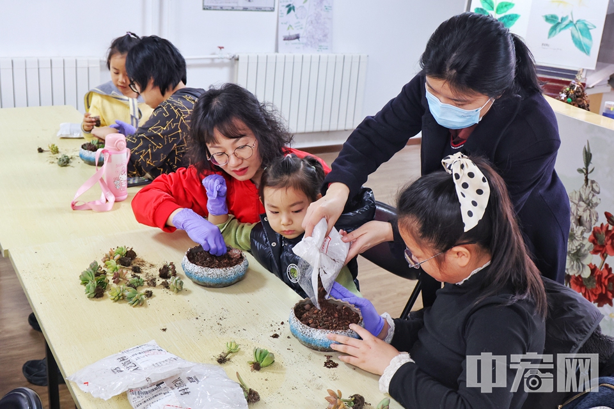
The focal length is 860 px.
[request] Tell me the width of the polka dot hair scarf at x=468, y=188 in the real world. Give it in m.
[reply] 0.06
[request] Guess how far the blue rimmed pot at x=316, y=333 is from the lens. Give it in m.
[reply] 1.84
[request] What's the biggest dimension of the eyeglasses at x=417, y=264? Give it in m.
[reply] 0.16
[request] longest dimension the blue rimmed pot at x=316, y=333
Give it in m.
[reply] 0.16
